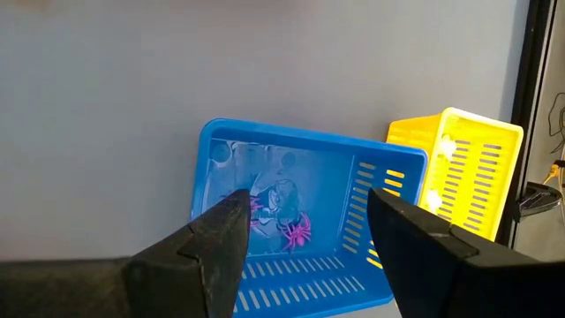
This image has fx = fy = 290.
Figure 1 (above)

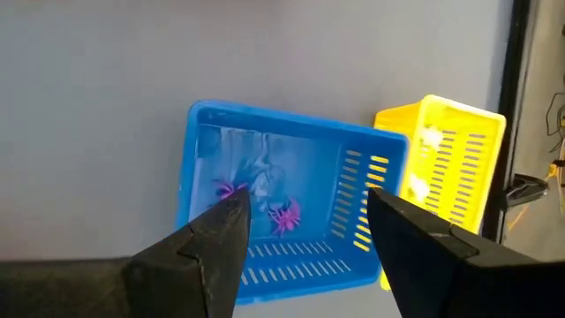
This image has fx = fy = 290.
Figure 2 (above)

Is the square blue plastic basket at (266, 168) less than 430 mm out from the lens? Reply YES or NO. YES.
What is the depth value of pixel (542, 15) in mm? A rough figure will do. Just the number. 323
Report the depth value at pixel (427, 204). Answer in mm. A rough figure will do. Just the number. 302
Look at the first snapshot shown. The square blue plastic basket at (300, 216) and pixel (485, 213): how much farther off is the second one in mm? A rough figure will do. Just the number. 38
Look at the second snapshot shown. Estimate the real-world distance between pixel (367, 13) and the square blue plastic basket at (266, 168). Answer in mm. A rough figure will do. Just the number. 154
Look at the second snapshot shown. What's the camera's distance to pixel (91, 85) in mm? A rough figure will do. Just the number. 162
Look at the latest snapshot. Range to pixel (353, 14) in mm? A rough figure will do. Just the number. 232
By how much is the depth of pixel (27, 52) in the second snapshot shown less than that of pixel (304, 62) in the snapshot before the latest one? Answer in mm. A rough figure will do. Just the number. 56
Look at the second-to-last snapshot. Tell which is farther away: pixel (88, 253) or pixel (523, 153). pixel (523, 153)
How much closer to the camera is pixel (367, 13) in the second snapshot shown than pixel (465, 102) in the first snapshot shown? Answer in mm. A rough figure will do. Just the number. 55
